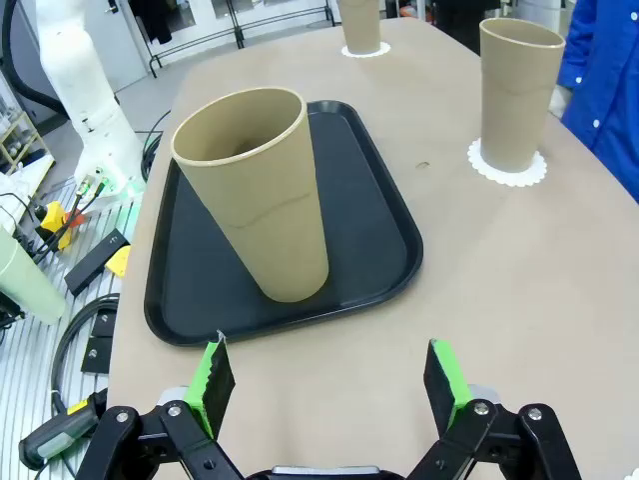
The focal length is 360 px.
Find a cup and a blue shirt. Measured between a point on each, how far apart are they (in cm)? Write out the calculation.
Cup: at (234, 179), depth ≈ 18.8 cm
Blue shirt: at (600, 65), depth ≈ 40.3 cm
Offset in the image plane ≈ 55.7 cm
Depth offset = 40.3 - 18.8 = 21.5 cm
Total distance = √(offset in the image plane² + depth offset²) = √(55.7² + 21.5²) = 59.7 cm
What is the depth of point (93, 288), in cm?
56.4
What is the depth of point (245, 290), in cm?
32.3
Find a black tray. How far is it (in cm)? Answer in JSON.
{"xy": [203, 292], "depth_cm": 32.9}
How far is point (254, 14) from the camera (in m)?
3.28
